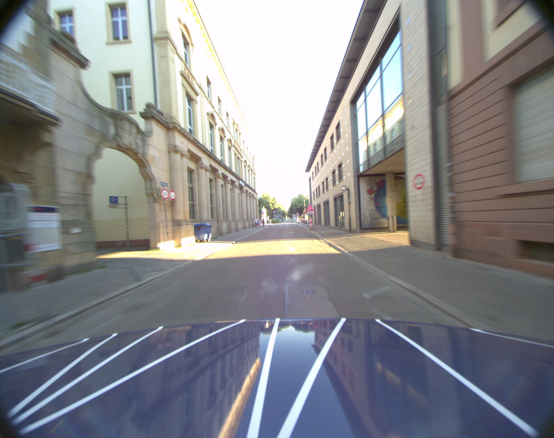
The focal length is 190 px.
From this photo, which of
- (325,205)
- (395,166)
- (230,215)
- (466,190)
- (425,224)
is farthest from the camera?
(325,205)

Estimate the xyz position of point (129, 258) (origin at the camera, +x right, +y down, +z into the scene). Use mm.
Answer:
(-6898, 1730, 9009)

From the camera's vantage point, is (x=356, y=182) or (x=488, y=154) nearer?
(x=488, y=154)

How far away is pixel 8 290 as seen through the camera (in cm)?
462

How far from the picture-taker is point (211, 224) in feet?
52.6

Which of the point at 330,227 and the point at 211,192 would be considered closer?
the point at 211,192

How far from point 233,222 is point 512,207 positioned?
811 inches

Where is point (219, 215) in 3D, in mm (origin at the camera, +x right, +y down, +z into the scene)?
(-5651, -545, 18765)

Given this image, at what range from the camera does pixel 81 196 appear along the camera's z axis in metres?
6.52

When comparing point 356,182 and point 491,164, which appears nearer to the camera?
point 491,164

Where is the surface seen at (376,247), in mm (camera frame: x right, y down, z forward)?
(4536, 1208, 9004)

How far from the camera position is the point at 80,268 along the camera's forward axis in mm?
6281

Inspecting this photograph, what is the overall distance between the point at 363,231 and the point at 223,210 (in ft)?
47.4

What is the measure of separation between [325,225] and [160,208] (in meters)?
20.4

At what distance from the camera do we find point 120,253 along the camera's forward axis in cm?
1046

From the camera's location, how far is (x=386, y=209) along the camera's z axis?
13.9 metres

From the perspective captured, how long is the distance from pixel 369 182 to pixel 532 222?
10.6 m

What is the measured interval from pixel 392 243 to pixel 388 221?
4.38 metres

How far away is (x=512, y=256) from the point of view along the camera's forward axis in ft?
13.6

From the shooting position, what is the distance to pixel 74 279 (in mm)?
5991

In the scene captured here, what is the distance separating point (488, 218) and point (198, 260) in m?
9.79

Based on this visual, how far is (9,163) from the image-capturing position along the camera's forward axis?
181 inches

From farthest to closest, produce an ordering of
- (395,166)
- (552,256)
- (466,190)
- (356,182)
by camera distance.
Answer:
(356,182), (395,166), (466,190), (552,256)
